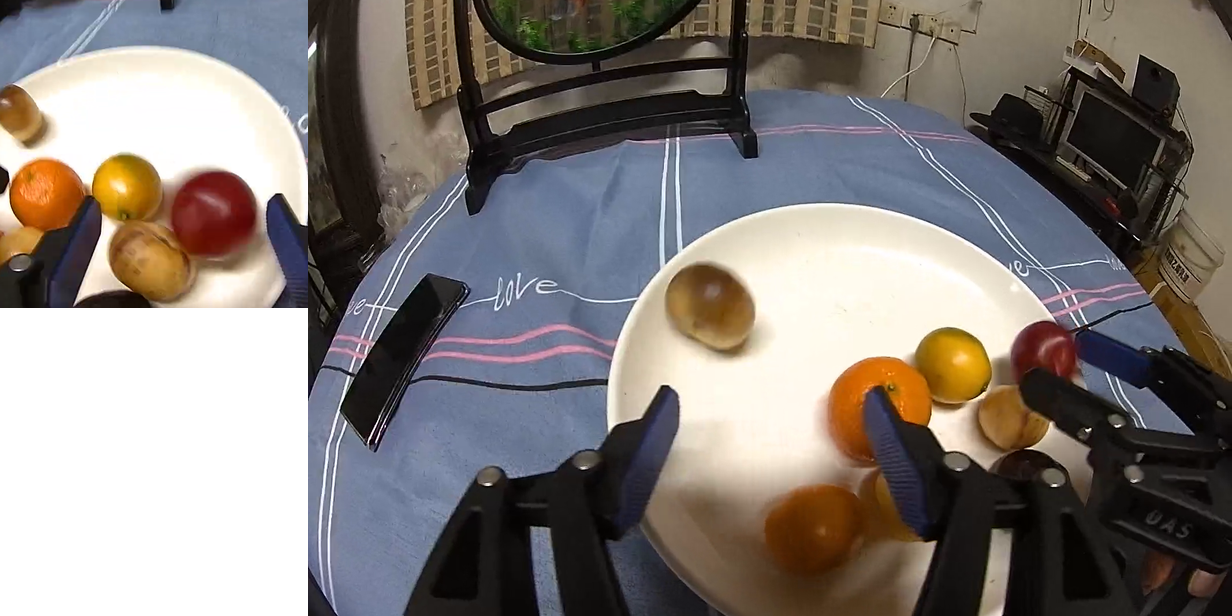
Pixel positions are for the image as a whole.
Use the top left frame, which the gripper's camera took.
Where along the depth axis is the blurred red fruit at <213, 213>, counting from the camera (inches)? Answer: 4.7 inches
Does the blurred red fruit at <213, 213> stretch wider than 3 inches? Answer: No
